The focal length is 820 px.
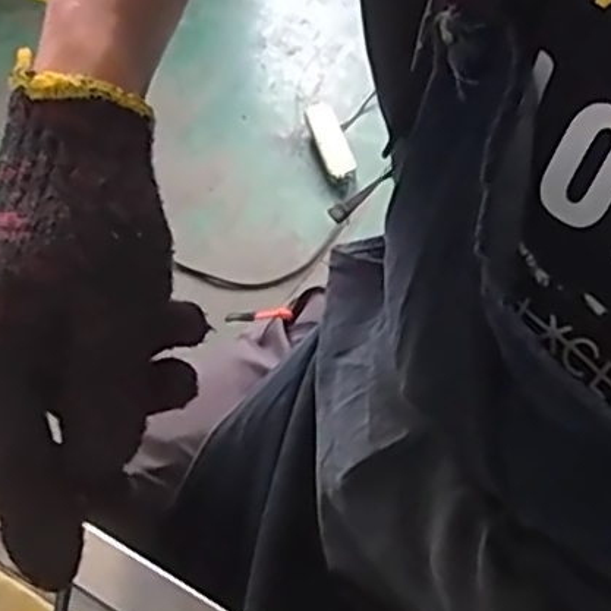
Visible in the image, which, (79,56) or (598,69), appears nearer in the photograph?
(598,69)

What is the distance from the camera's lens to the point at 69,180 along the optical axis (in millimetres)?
265

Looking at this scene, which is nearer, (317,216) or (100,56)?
(100,56)

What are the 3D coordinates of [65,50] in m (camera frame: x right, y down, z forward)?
(-0.079, -0.084, 0.282)

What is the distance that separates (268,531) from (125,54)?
0.936 feet

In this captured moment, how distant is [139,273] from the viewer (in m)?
0.271

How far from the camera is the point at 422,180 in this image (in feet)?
0.992

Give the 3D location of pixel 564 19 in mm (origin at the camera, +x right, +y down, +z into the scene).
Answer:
(72, -79, 228)

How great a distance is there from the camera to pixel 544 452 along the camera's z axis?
27.6 centimetres

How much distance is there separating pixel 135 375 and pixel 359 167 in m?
1.265

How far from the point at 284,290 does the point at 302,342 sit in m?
0.906

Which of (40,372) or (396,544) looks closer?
(40,372)

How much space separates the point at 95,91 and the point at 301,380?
26.0cm

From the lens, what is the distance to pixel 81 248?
259 mm

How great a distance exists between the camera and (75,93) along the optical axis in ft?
0.891

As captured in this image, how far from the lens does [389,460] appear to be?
1.294 ft

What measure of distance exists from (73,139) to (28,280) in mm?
49

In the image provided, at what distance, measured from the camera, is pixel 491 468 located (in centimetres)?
30.8

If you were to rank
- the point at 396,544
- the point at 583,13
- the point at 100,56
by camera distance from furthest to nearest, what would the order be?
the point at 396,544 → the point at 100,56 → the point at 583,13

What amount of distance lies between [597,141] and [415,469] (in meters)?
0.197

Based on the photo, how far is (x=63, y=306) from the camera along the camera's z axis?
25.9 cm

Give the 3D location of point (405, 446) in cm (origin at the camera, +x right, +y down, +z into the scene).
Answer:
(4.8, 6.8, 39.1)

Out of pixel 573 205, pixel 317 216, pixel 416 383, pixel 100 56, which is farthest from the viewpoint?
pixel 317 216
